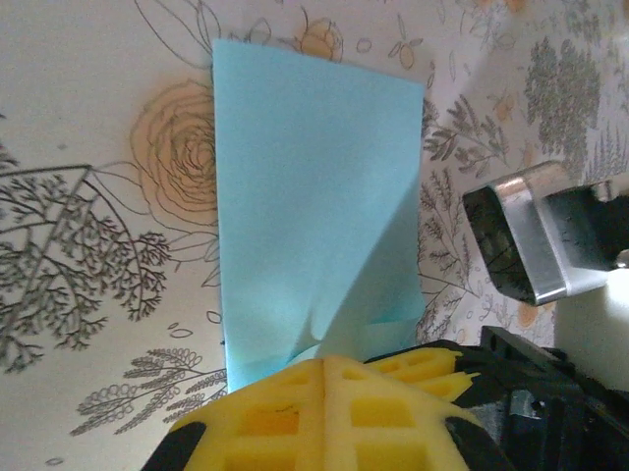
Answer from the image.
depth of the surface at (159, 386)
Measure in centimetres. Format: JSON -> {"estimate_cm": 10.5}
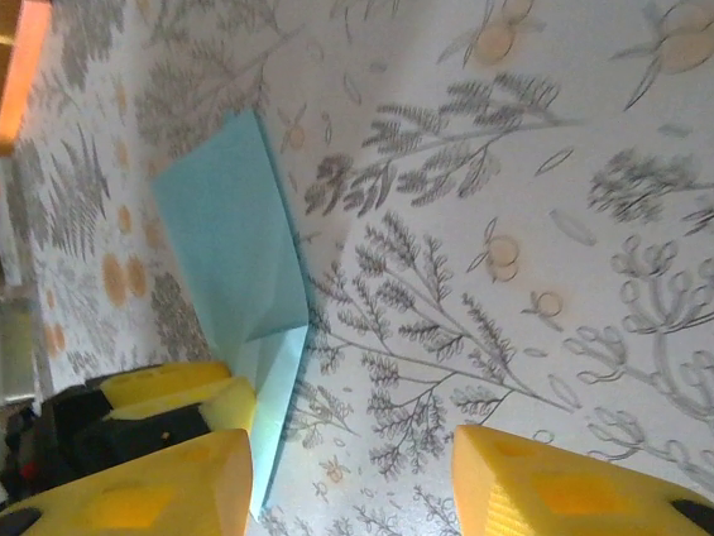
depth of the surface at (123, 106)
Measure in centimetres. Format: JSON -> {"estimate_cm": 30.5}
